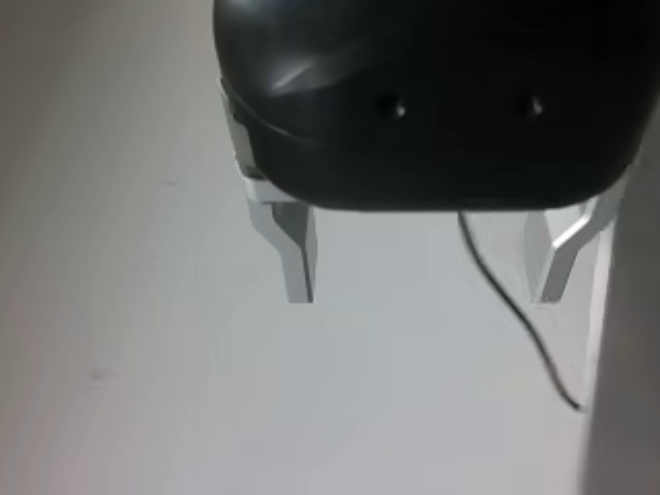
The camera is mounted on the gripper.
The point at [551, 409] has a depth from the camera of 34.2 cm.
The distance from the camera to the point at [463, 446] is 34.9 cm.
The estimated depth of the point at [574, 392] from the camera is 34.1 cm.
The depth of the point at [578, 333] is 35.4 cm.
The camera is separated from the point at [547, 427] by 33.8 cm.
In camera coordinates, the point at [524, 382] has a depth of 35.3 cm.
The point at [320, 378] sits 39.7 cm from the camera.
